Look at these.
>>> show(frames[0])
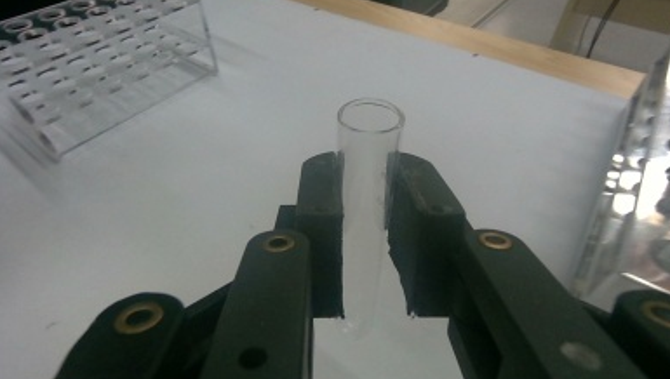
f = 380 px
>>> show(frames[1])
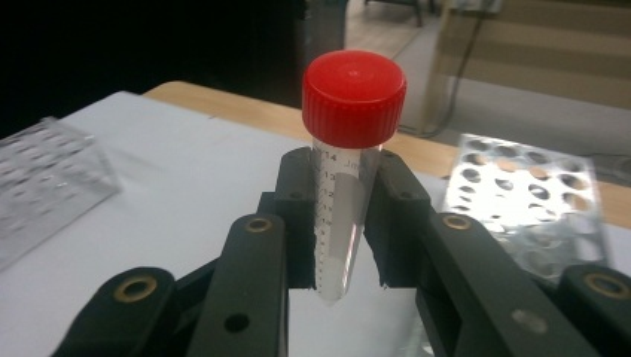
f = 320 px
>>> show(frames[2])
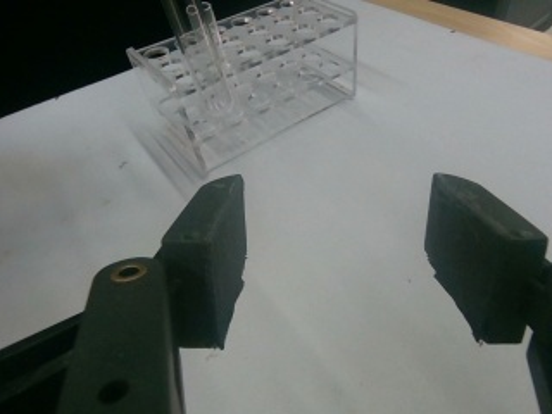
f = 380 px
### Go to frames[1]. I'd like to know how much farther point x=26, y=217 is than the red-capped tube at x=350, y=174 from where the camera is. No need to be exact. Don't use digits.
Twenty-one centimetres

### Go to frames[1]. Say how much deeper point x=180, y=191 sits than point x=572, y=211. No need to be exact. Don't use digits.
Thirteen centimetres

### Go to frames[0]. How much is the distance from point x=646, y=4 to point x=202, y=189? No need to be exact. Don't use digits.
One hundred forty-one centimetres

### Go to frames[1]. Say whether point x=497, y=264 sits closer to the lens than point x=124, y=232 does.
Yep

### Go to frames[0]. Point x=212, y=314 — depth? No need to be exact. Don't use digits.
Seven centimetres

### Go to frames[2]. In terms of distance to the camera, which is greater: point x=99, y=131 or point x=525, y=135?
Point x=99, y=131

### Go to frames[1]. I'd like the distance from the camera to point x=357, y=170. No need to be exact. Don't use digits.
Eight centimetres

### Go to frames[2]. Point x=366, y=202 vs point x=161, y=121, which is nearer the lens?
Point x=366, y=202

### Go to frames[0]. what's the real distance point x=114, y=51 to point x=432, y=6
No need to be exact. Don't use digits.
One hundred eighty-one centimetres

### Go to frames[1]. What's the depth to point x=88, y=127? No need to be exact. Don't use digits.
Forty-six centimetres

